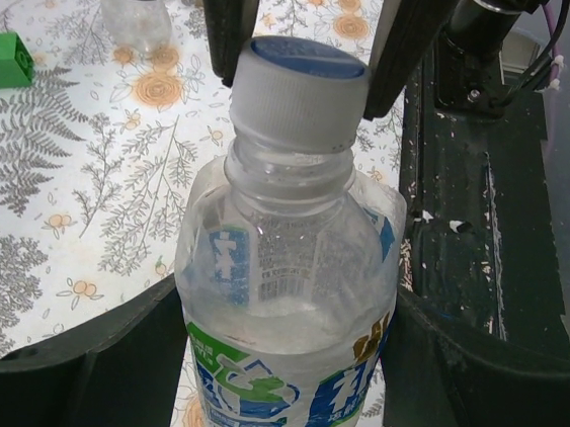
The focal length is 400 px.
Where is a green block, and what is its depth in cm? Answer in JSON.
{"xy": [1, 59], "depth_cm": 33.1}
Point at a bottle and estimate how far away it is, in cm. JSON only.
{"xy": [289, 245], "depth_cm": 10.2}
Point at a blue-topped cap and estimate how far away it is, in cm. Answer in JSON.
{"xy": [309, 58], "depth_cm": 8.0}
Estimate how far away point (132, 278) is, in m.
0.295
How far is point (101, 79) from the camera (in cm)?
37.1
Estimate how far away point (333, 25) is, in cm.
43.2
